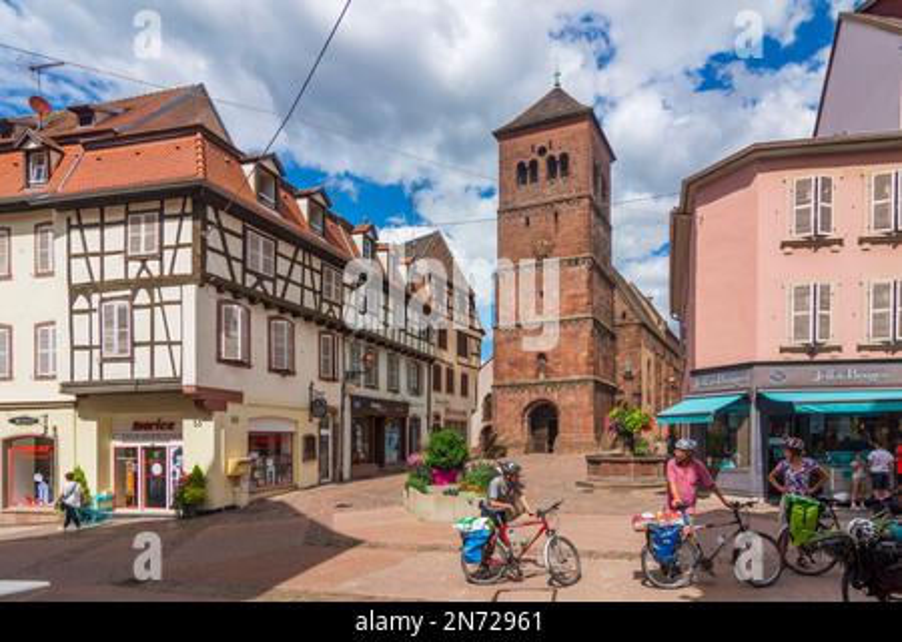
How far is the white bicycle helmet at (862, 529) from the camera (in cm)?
654.7
